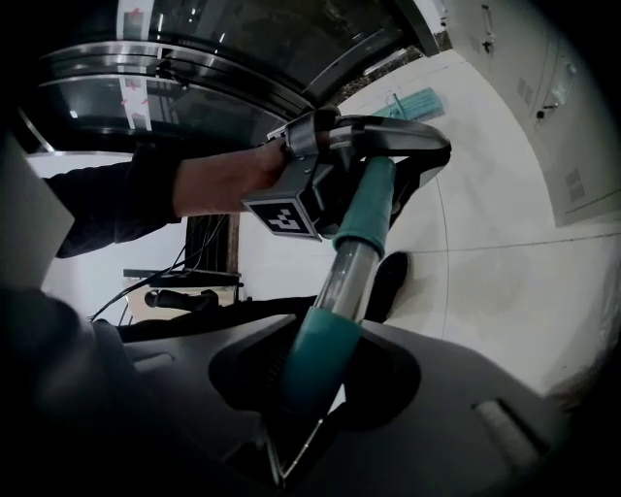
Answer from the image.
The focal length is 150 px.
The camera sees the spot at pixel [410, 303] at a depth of 445 millimeters.
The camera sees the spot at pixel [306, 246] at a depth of 894 millimeters.
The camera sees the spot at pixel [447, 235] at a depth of 365 millimeters.
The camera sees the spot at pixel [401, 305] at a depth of 469 millimeters.
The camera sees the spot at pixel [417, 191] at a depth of 439 millimeters.
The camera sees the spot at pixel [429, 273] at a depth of 407 millimeters.
